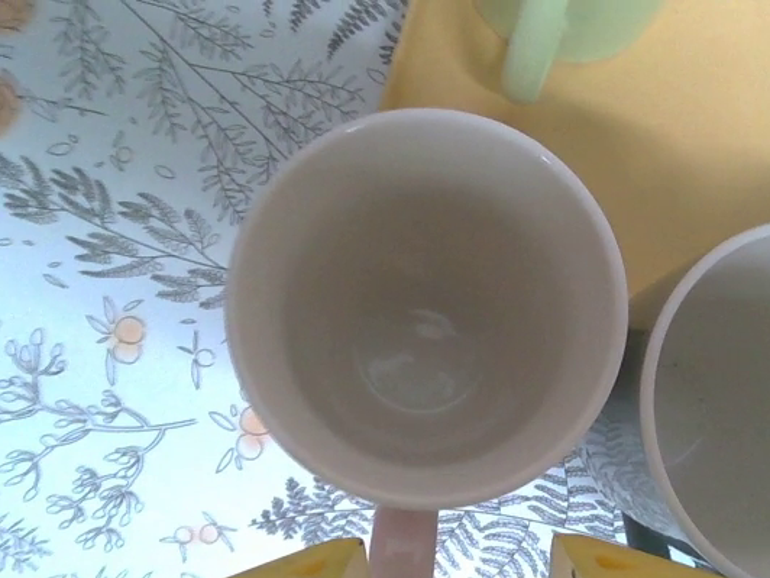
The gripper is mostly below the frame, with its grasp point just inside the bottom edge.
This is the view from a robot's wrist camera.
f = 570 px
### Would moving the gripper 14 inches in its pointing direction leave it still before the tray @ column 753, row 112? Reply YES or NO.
NO

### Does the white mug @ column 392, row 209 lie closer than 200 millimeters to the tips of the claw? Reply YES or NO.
YES

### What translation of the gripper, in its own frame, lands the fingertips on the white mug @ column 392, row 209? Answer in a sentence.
The hand-frame displacement from the fingertips to the white mug @ column 392, row 209 is 15 millimeters left, 44 millimeters up and 69 millimeters forward.

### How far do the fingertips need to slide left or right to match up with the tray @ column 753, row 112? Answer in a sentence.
The lateral offset of the tray @ column 753, row 112 from the gripper fingertips is 124 millimeters right.

